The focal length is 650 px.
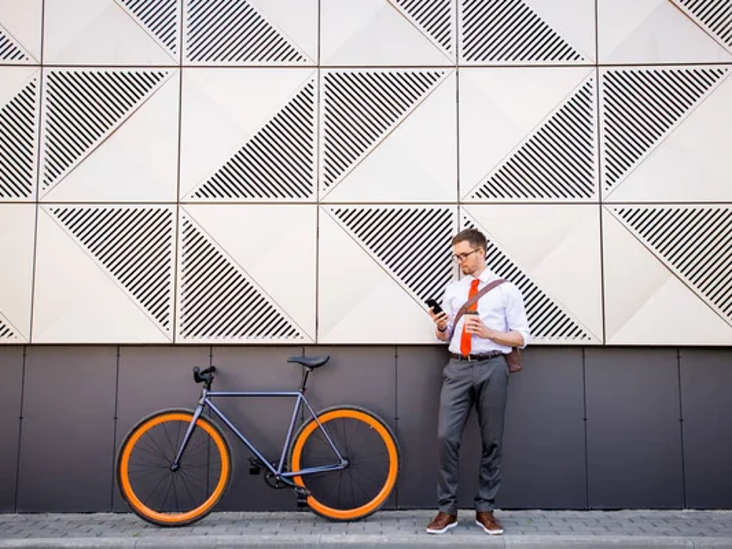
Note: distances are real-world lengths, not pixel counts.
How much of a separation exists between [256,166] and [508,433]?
340 centimetres

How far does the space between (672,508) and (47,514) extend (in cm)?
563

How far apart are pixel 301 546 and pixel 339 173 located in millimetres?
3252

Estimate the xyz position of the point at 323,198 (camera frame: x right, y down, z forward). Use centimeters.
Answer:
(-40, -71, 610)

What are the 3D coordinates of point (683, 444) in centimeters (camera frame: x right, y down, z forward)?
(288, 154, 594)

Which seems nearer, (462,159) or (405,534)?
(405,534)

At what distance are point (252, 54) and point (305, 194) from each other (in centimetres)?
146

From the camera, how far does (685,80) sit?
617cm

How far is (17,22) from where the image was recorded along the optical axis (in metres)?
6.24

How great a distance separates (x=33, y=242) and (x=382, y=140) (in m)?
3.39

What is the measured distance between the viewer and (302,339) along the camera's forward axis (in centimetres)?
599

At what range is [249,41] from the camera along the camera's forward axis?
6266 mm

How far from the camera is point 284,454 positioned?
221 inches

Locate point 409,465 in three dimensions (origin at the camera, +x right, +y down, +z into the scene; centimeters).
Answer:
(40, 175, 595)

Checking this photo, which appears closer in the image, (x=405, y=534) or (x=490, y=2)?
(x=405, y=534)

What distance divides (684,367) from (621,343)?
636 millimetres

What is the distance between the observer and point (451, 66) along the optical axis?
6.22 metres

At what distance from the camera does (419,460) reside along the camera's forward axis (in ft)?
19.5

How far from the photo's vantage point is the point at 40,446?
5952 mm

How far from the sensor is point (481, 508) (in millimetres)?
5370
